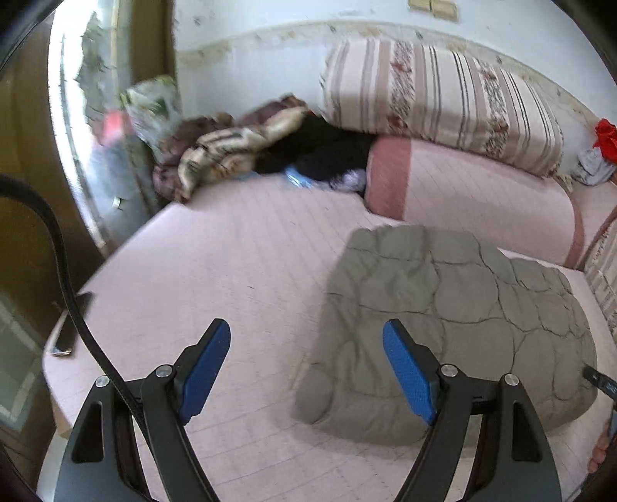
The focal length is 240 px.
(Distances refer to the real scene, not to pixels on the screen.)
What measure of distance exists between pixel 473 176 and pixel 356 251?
447 millimetres

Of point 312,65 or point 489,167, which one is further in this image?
point 312,65

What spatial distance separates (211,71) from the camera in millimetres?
741

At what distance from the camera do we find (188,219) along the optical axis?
0.547 m

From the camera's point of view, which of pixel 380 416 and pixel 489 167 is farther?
pixel 489 167

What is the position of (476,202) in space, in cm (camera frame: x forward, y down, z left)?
(49.9, -14.7, -45.0)

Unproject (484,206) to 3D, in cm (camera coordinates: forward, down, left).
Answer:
(49.4, -13.8, -47.6)

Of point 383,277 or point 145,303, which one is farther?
point 145,303

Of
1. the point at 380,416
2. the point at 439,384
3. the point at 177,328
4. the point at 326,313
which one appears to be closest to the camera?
the point at 439,384

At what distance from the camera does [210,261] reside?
43.5 cm

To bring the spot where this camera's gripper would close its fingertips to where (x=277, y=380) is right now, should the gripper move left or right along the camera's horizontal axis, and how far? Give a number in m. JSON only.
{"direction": "left", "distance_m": 0.038}

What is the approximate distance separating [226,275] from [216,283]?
0.082 feet

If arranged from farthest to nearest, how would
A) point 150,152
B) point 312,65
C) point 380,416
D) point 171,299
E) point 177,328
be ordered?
1. point 150,152
2. point 312,65
3. point 171,299
4. point 177,328
5. point 380,416

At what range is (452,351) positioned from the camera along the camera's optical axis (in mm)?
191

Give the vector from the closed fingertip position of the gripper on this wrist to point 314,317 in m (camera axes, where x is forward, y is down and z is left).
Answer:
(0.219, 0.057, -0.010)

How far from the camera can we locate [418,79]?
0.450 metres

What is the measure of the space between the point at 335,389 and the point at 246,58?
1070 millimetres

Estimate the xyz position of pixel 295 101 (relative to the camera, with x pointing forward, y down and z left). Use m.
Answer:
(0.677, -0.529, 0.042)

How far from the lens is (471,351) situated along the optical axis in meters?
0.185

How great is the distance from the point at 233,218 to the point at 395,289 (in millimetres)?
418

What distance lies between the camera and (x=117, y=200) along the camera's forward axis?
0.691 m

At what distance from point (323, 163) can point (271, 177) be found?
16.6 cm

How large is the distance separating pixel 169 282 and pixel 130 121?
0.744 metres

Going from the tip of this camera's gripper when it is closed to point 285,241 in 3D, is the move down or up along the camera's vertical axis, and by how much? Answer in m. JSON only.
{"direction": "up", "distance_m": 0.066}

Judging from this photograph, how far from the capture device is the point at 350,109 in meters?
0.553

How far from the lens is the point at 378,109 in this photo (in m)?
0.519

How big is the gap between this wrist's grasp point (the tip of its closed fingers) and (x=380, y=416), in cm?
13.1
